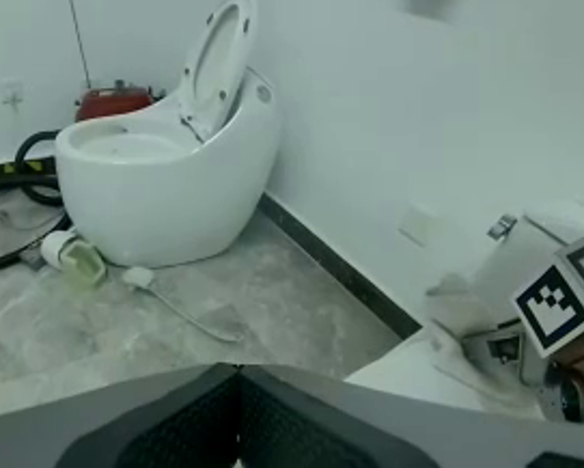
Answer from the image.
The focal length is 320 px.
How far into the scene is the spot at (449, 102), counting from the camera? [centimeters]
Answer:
76.0 cm.
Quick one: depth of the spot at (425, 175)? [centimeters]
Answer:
86.8 cm.
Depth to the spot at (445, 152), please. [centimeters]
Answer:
81.0 cm.
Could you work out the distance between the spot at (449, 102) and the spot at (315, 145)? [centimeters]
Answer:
48.3 cm.
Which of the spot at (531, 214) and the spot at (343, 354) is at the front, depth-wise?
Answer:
The spot at (531, 214).
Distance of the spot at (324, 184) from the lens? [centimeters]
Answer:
114.7 cm.
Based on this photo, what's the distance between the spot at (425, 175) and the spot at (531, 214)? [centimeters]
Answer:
44.2 cm.
